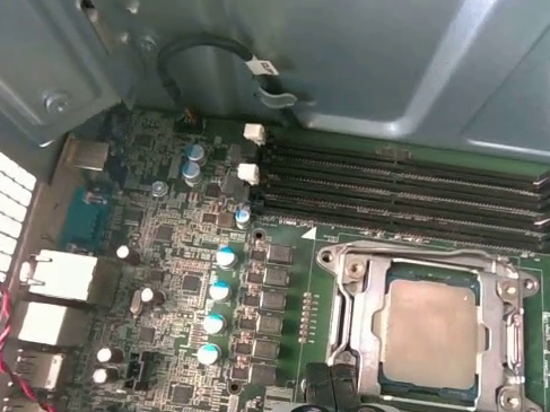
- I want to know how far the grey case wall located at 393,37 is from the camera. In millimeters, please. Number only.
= 161
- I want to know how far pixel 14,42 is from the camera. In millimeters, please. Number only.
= 126
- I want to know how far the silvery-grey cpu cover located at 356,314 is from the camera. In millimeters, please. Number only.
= 190
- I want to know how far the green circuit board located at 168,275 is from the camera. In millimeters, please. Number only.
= 201
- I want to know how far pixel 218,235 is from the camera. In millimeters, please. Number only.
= 206
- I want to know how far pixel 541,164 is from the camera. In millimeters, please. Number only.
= 216
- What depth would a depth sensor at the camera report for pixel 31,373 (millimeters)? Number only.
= 174
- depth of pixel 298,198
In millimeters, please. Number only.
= 211
